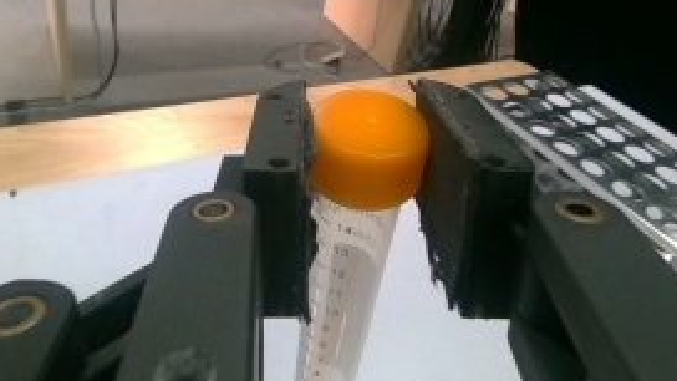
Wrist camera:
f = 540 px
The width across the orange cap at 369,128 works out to 2.0 centimeters.
